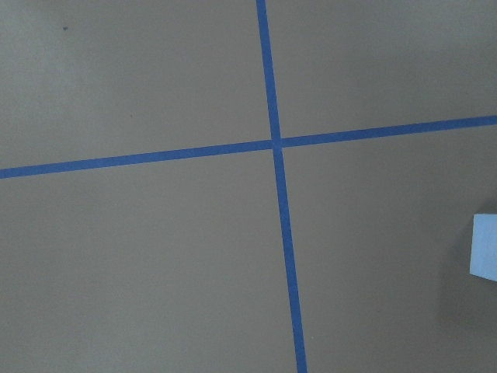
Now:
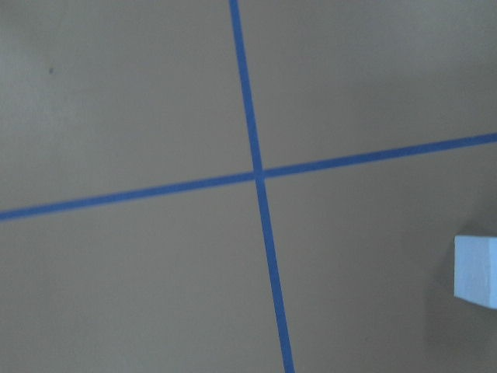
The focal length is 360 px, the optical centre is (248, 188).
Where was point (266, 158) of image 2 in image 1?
[285, 128]
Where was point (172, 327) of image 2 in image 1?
[183, 293]
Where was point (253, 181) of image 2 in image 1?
[270, 150]
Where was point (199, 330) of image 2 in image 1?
[211, 297]
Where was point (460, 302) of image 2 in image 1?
[474, 279]
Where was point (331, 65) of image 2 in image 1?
[356, 33]
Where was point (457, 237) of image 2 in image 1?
[476, 215]
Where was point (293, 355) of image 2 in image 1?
[304, 325]
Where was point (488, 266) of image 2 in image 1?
out of view
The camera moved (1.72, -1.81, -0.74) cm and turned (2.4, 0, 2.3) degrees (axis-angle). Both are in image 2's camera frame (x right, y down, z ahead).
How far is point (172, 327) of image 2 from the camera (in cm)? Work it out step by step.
Same point in image 1: (183, 293)
Lens distortion: small
With the camera's turn undone = (183, 293) rotated by (-2.4, 0, -2.3) degrees = (187, 312)
Parallax in x = 187 − 172 = 15 px
Pixels from centre = 187 − 248 = -61 px
Depth = (focal length × move right − pixels from centre × move ahead) / parallax = (360 × 1.72 − (-61) × (-0.74)) / 15 = (619.2 − 45.14) / 15 = 574.06 / 15 = 38.3 cm
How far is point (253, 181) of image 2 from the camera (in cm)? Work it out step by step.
Same point in image 1: (270, 150)
Lens distortion: small
With the camera's turn undone = (270, 150) rotated by (-2.4, 0, -2.3) degrees = (269, 164)
Parallax in y = 164 − 181 = -17 px
Pixels from centre = 164 − 188 = -24 px
Depth = (focal length × move down − pixels from centre × move ahead) / parallax = (360 × (-1.81) − (-24) × (-0.74)) / (-17) = (-651.6 − 17.76) / (-17) = -669.36 / (-17) = 39.4 cm
